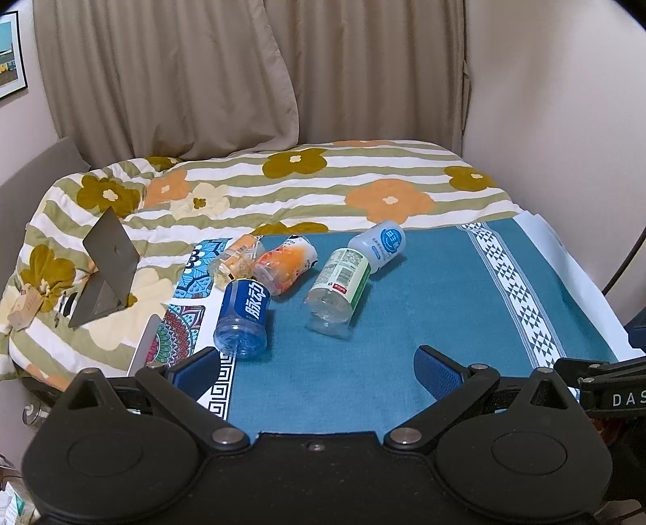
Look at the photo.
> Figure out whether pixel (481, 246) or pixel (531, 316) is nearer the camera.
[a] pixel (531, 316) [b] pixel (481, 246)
a
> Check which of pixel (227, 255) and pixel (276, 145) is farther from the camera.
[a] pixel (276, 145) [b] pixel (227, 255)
a
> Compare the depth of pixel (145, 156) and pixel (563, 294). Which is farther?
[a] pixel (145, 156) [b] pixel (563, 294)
a
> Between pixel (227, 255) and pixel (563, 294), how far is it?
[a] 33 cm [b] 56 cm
b
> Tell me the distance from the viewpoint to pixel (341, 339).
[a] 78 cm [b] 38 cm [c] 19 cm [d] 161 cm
b
